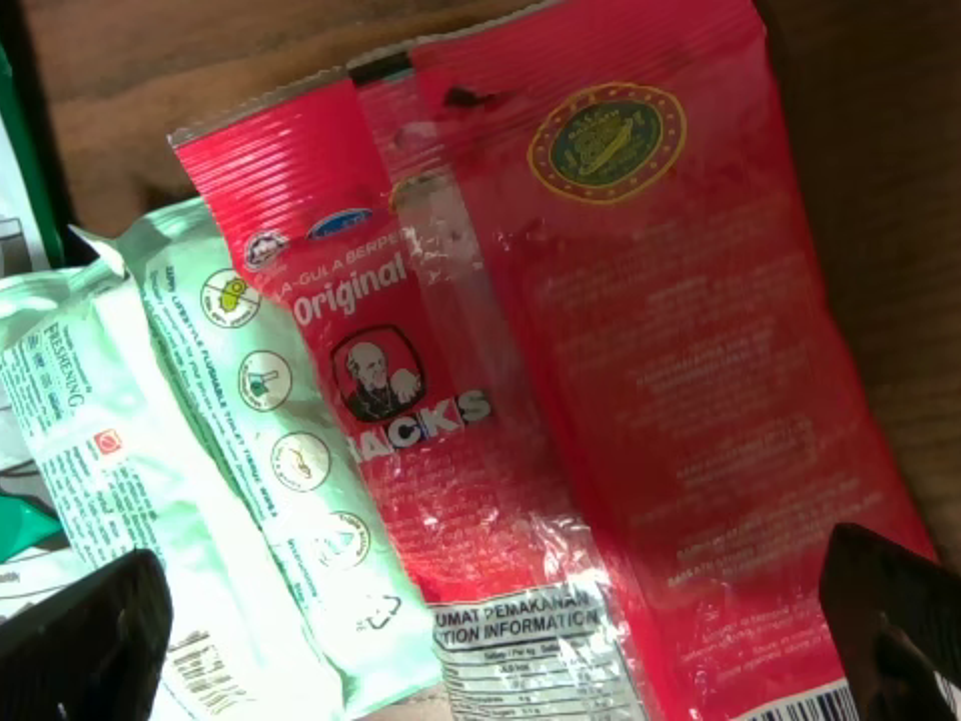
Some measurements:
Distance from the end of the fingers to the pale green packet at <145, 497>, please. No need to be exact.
Roughly 9 centimeters.
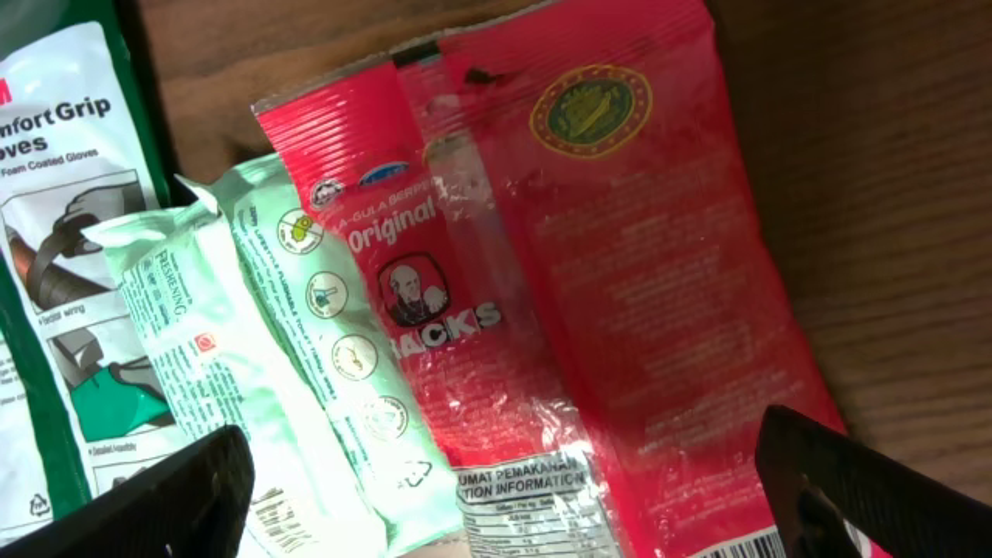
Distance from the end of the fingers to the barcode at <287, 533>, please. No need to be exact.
Roughly 9 centimeters.
